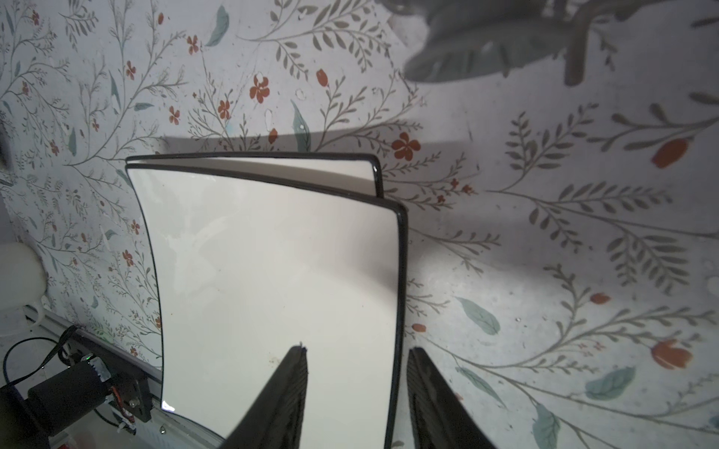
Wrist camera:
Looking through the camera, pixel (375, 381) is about 14.7cm away.
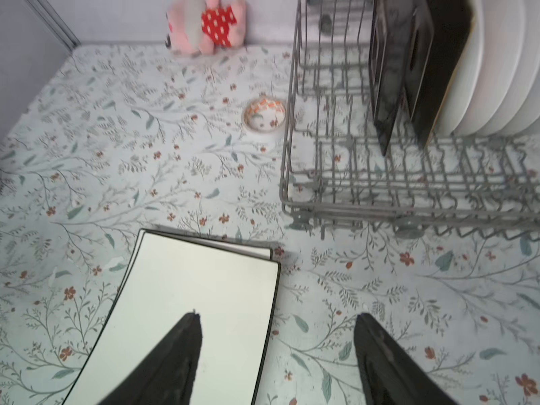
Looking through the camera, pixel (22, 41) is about 60.1cm away.
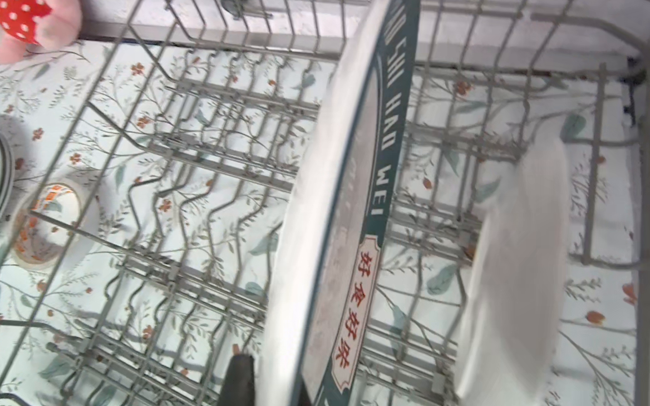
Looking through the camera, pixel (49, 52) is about 44.8cm away.
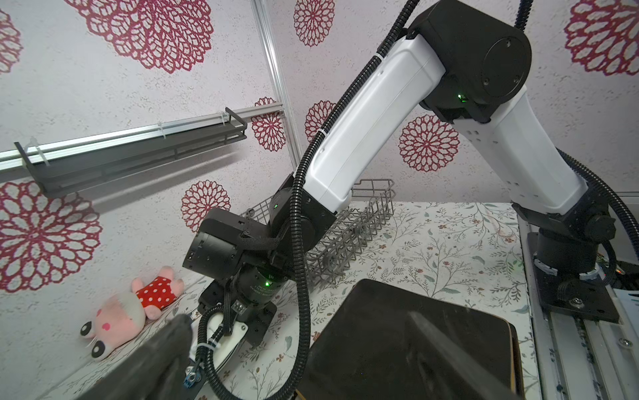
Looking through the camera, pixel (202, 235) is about 24.6cm away.
